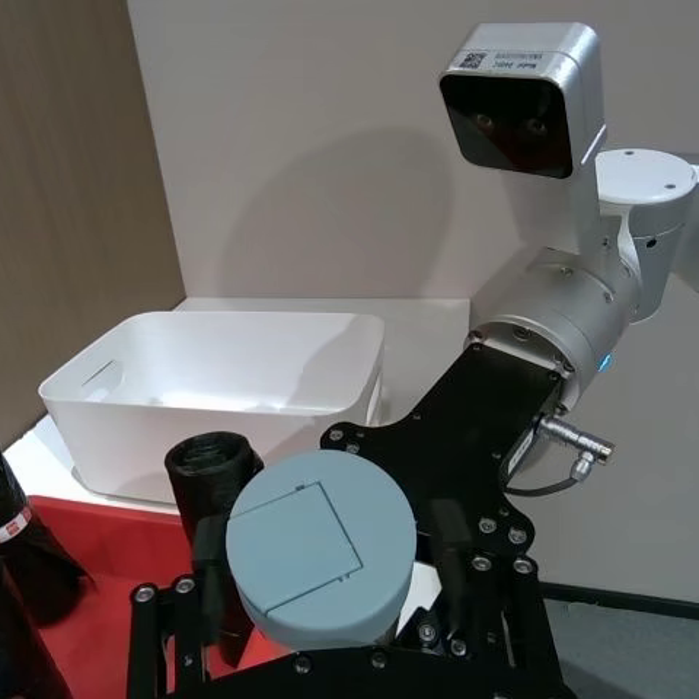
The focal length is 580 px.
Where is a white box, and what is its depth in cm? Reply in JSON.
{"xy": [168, 377], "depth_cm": 68.0}
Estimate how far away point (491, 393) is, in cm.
24.2
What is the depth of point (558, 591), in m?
1.176
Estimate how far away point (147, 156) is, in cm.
89.7
